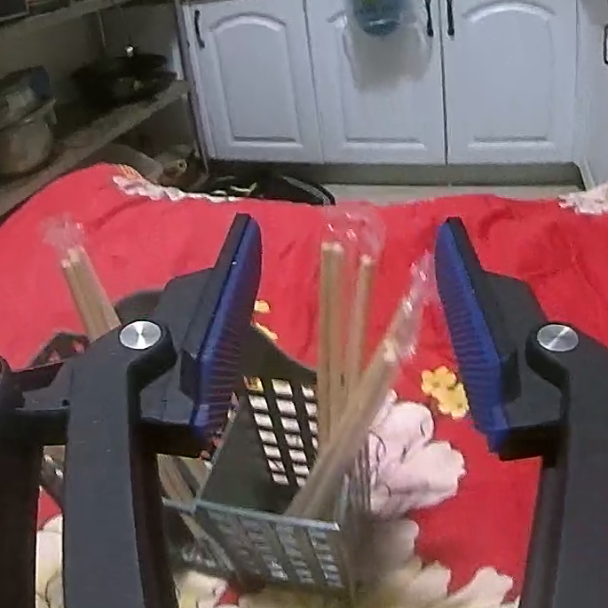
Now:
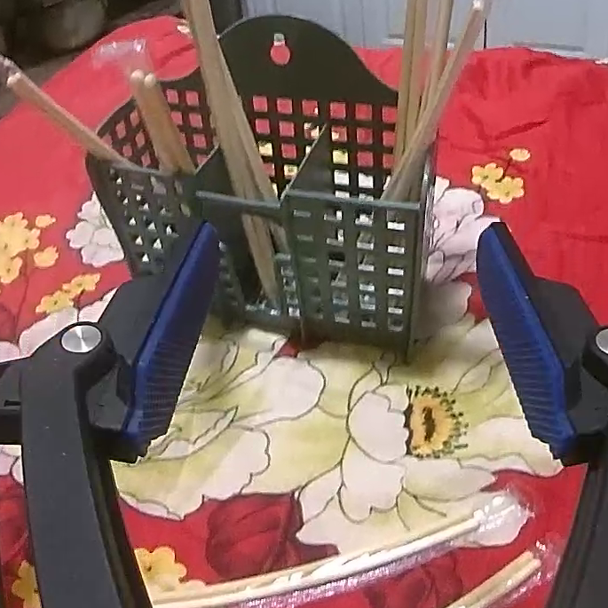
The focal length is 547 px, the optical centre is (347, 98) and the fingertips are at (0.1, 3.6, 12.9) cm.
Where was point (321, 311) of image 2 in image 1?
[257, 568]
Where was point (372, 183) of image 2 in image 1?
[301, 452]
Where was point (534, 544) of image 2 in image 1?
out of view
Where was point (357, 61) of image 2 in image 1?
[266, 344]
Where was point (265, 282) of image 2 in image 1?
[197, 535]
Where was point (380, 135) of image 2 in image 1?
[302, 406]
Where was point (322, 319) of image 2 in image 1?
[259, 573]
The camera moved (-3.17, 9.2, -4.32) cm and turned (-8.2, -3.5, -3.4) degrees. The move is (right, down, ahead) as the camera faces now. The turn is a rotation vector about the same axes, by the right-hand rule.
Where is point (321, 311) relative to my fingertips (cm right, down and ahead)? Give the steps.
Same point in image 1: (257, 568)
Lens distortion: too large to triangulate
Depth ≈ 27.5 cm
Right of the camera ≈ -1.4 cm
Down from the camera ≈ 11.4 cm
From the fingertips = (right, down, depth) - fingertips = (-1.4, 11.4, 27.5) - (0.1, 3.6, 12.9) = (-1.5, 7.8, 14.6) cm
Between the fingers? no
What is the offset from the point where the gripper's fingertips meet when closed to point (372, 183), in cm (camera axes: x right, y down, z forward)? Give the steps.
Same point in image 1: (301, 452)
Lens distortion: too large to triangulate
Depth ≈ 31.0 cm
Right of the camera = (x - centre x) · depth / focal length = (372 - 347) · 31.0 / 547 = 1.4 cm
Down from the camera = (y - centre y) · depth / focal length = (183 - 98) · 31.0 / 547 = 4.8 cm
From the fingertips = (right, down, depth) - fingertips = (1.4, 4.8, 31.0) - (0.1, 3.6, 12.9) = (1.3, 1.2, 18.1) cm
Between the fingers? no
